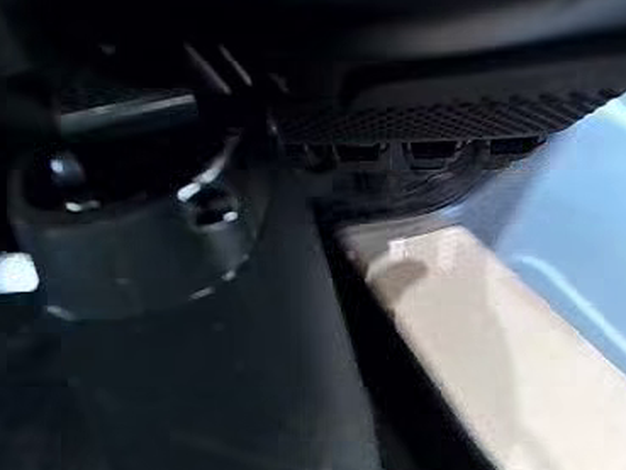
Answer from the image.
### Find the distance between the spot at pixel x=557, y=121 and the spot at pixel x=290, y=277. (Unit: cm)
approx. 4.0 centimeters

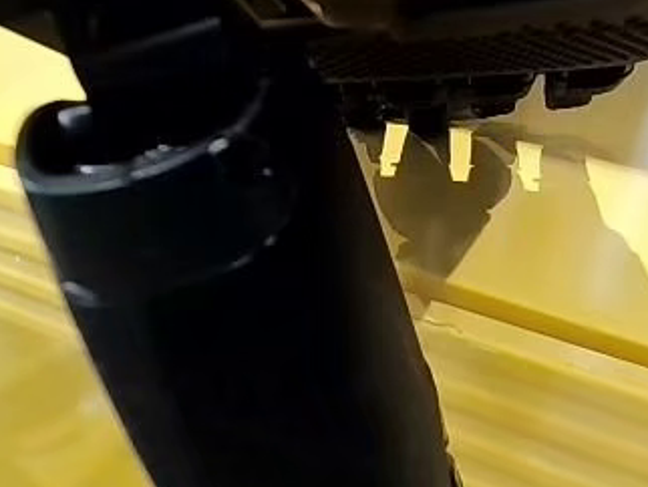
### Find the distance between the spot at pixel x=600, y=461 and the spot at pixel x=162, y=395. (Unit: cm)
approx. 9.5 centimeters

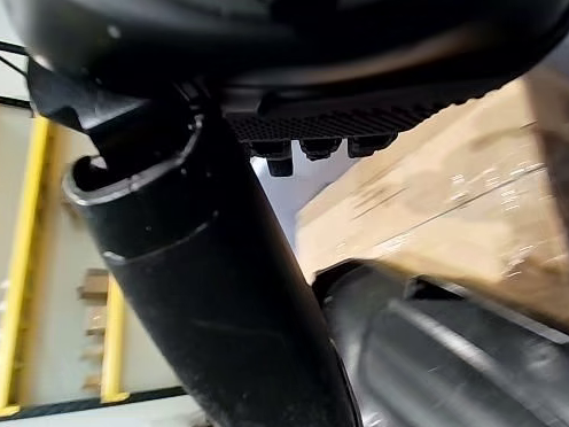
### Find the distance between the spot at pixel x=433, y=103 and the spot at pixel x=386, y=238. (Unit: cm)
approx. 24.1 centimeters

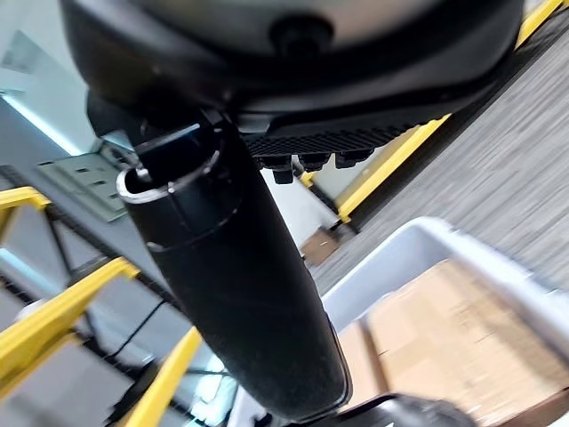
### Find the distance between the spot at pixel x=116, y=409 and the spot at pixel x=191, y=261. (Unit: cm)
approx. 114.7 centimeters

